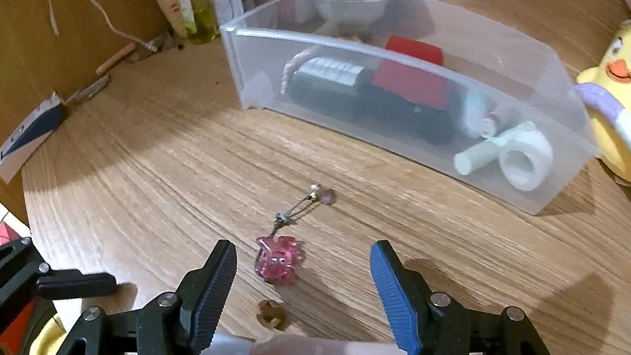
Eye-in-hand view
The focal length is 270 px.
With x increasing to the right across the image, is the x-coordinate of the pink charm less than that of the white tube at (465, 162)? yes
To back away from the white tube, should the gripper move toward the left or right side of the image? left
